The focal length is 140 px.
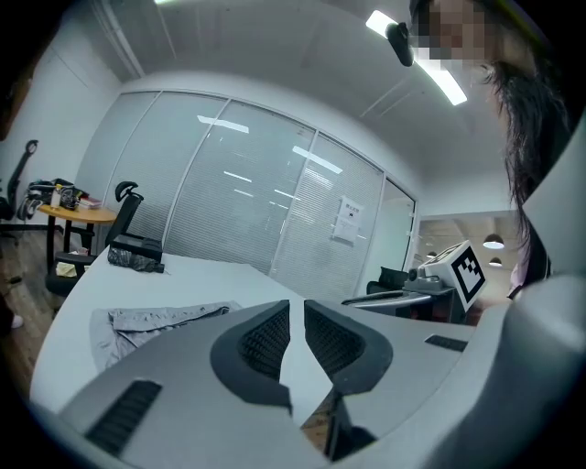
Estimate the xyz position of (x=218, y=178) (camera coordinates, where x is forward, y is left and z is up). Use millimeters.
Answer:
(1145, 699, 521)

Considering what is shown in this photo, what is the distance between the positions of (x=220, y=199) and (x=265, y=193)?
42.8 cm

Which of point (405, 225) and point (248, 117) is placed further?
point (405, 225)

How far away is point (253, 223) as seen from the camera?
4.090 ft

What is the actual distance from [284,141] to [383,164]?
4.745 ft

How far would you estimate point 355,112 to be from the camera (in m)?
1.477

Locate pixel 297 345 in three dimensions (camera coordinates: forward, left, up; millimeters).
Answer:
(364, -11, -350)

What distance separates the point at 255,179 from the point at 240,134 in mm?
528

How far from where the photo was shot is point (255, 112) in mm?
1202

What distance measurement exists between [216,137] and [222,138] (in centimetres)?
6.0

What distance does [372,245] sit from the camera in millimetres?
1610

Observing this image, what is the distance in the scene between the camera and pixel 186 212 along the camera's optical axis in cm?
108.2

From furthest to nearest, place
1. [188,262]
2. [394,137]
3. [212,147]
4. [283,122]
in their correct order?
[394,137], [283,122], [212,147], [188,262]

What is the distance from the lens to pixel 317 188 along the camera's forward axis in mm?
1403

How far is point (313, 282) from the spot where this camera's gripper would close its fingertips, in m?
1.409

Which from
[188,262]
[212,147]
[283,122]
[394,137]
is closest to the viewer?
[188,262]

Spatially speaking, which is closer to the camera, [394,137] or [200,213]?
[200,213]

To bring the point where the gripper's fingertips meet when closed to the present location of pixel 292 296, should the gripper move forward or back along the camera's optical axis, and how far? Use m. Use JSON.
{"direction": "forward", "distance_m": 0.662}

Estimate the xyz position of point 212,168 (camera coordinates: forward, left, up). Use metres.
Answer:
(1.126, 0.760, 0.623)

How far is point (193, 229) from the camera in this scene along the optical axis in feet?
3.632

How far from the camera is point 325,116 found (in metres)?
1.420

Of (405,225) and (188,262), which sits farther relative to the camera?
(405,225)

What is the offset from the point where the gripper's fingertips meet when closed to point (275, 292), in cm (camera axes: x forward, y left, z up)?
(64.1, 11.3, -28.2)

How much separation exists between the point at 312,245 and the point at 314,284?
0.420 meters

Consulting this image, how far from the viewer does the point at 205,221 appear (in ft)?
3.719

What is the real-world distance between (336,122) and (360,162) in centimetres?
61.8

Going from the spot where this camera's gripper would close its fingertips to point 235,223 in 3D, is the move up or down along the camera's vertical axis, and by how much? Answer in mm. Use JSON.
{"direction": "up", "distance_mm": 154}
